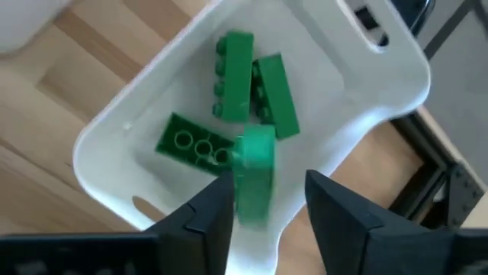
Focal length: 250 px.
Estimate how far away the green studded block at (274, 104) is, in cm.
19.0
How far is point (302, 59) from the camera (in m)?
0.23
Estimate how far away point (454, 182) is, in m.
0.28
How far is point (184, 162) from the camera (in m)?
0.20
